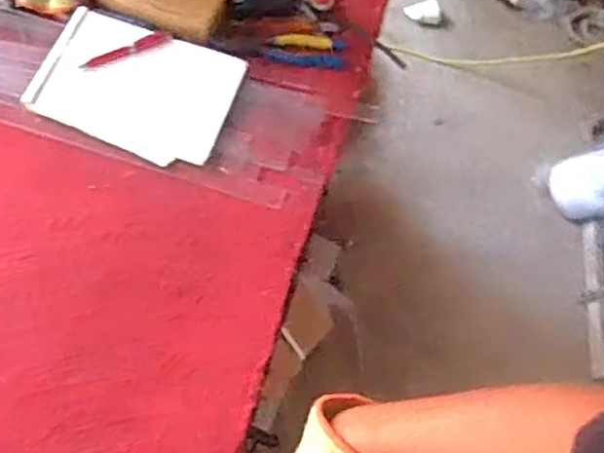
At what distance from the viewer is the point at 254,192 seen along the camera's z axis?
2.730 feet

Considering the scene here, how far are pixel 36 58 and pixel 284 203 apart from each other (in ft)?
1.400

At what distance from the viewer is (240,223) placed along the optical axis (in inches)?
31.92

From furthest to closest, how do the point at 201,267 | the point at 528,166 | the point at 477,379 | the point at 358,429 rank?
the point at 528,166 → the point at 477,379 → the point at 201,267 → the point at 358,429

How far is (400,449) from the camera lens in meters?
0.486

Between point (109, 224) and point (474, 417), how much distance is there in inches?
20.22

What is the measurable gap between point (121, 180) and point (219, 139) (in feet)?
0.467

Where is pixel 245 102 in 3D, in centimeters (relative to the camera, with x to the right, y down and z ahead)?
(-8.1, -17.0, 89.2)

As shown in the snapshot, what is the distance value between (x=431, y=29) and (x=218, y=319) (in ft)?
5.662

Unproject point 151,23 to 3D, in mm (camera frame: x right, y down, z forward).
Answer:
(-220, -291, 920)

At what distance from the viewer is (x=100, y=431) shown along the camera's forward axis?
0.681m

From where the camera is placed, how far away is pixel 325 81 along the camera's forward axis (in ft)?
3.062

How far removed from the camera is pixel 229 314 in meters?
0.764

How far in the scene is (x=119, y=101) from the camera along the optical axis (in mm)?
855

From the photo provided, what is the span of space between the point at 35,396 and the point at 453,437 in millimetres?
467

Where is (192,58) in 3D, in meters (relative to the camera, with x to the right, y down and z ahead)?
(-0.153, -0.228, 0.877)

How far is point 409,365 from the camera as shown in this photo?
5.224 feet

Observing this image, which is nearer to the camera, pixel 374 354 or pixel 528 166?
pixel 374 354

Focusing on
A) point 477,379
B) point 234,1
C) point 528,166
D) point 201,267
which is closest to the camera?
point 201,267

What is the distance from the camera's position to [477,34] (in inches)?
90.15

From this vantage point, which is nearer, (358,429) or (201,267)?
(358,429)

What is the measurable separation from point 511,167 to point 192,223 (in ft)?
4.747
